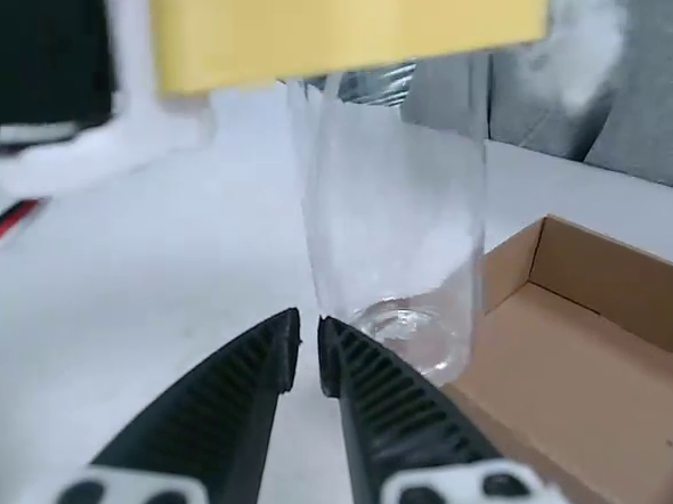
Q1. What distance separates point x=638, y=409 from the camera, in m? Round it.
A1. 0.27

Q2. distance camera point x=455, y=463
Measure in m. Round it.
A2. 0.08

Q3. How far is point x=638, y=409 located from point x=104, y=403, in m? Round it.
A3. 0.29

